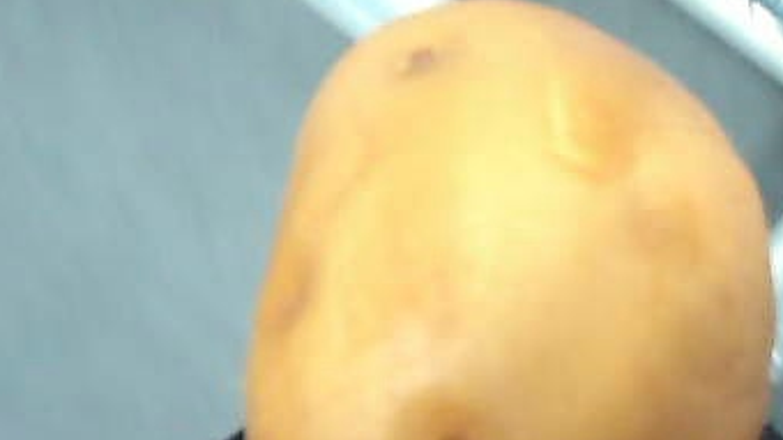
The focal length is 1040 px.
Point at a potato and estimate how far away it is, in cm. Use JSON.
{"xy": [510, 372], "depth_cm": 8.8}
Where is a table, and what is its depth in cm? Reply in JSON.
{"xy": [24, 40], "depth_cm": 50.3}
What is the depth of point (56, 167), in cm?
48.2
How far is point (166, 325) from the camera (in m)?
0.462
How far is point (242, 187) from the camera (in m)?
0.491
